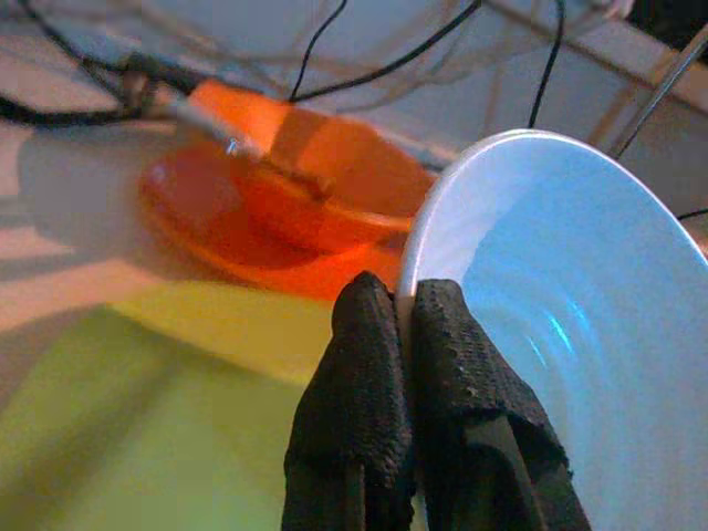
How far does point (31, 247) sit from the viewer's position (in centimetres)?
22.0

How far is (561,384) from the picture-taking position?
16.6 centimetres

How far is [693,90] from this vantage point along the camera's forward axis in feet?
1.609

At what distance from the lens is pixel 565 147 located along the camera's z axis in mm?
136

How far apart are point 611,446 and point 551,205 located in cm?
8.8

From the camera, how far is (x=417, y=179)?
14.02 inches

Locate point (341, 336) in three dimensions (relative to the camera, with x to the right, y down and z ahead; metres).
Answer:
(-0.002, 0.011, 0.074)

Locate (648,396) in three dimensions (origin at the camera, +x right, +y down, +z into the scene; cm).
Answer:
(10.6, 4.4, 16.0)

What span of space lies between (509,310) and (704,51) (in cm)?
50.1

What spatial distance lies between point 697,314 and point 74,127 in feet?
1.268

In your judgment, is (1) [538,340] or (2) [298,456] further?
(1) [538,340]

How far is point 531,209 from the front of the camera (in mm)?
151

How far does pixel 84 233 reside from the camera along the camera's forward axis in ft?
0.795

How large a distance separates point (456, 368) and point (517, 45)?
50.4 centimetres

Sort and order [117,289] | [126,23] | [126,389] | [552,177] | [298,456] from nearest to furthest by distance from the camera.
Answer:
[298,456], [552,177], [126,389], [117,289], [126,23]

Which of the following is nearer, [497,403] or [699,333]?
[497,403]

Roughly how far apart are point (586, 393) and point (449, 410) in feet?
0.424

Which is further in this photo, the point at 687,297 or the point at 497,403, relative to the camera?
the point at 687,297

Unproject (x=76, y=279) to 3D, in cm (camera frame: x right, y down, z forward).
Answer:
(-13.5, 0.3, 21.5)

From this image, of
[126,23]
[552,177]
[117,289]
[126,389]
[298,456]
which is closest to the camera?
[298,456]

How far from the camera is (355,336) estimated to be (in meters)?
0.072

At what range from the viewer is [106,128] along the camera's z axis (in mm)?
339

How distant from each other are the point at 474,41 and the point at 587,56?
5.05 inches
